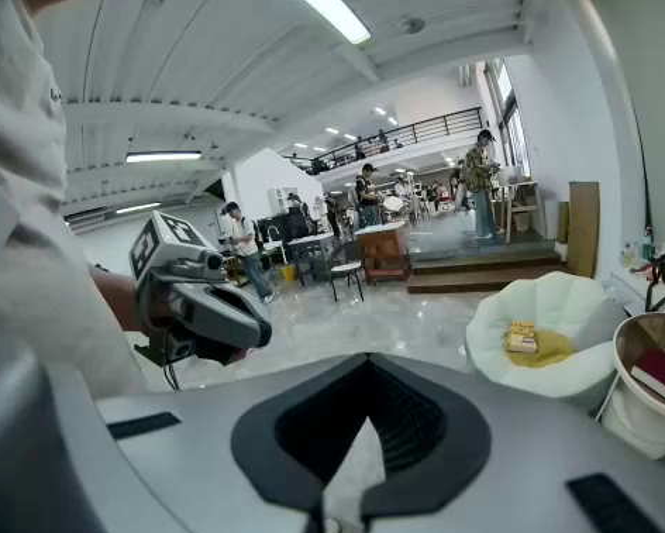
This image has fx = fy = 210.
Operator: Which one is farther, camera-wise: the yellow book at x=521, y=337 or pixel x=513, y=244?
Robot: Pixel x=513, y=244
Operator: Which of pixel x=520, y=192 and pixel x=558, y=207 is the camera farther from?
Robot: Pixel x=520, y=192
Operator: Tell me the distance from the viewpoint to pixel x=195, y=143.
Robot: 3.27m
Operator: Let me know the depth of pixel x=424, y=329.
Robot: 1.71m
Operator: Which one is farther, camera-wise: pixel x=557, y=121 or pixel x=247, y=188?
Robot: Pixel x=247, y=188
